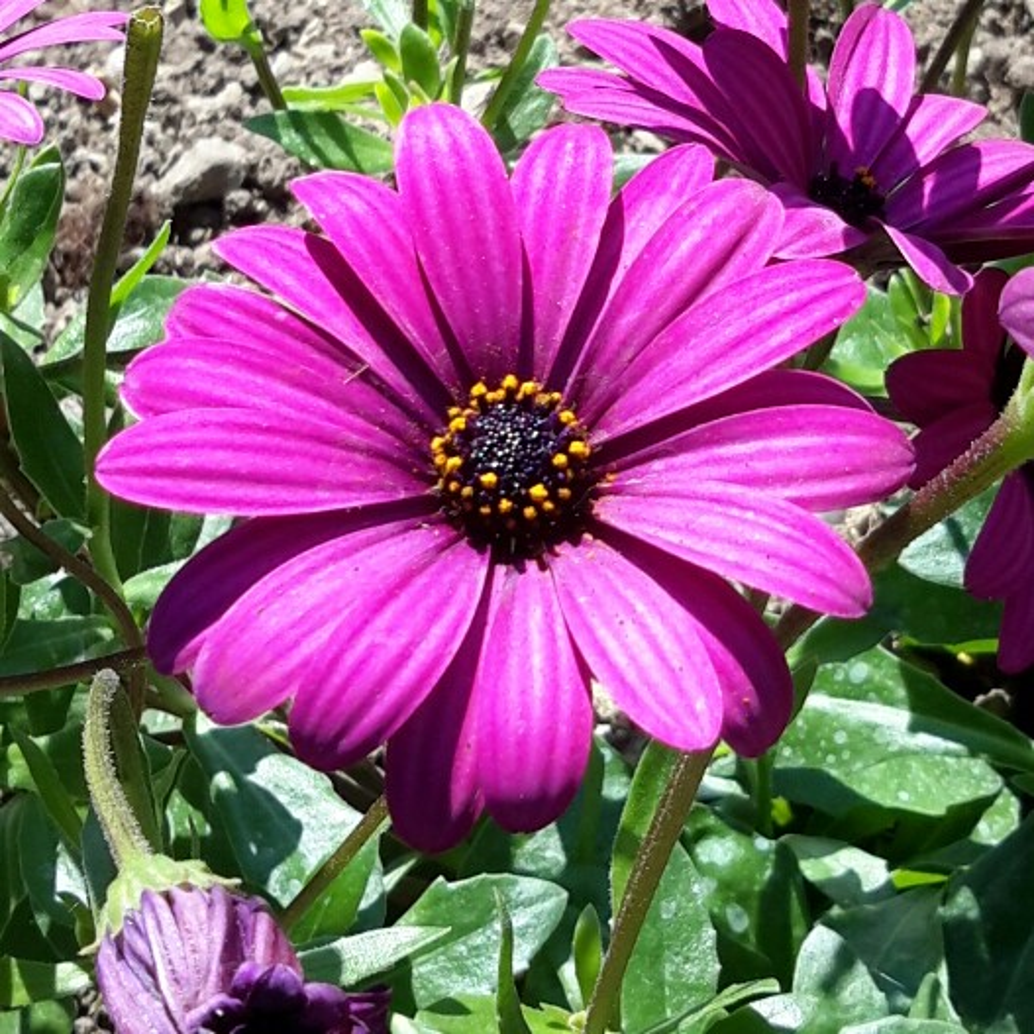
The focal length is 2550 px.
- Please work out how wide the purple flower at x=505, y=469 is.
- Probably around 6.1 centimetres.
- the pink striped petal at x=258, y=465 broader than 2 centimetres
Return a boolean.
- false
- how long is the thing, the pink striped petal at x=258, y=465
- It comes to about 2.5 centimetres.
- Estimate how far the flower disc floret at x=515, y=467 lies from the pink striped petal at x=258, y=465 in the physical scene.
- 3.0 centimetres or so.
